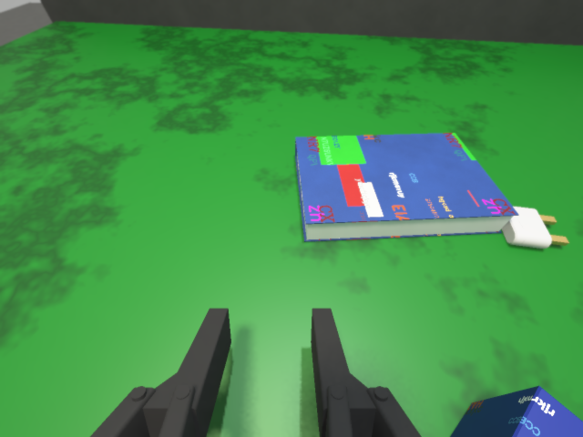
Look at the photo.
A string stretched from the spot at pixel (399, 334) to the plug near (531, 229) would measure 0.147 m.
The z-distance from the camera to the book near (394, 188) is 0.237 m.
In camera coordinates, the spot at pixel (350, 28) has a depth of 0.561 m.
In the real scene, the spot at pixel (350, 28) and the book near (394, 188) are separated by 0.486 m, point to point.
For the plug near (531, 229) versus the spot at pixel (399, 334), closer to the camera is the spot at pixel (399, 334).
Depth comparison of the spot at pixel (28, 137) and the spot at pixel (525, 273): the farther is the spot at pixel (28, 137).
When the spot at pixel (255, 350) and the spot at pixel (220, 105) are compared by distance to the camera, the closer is the spot at pixel (255, 350).
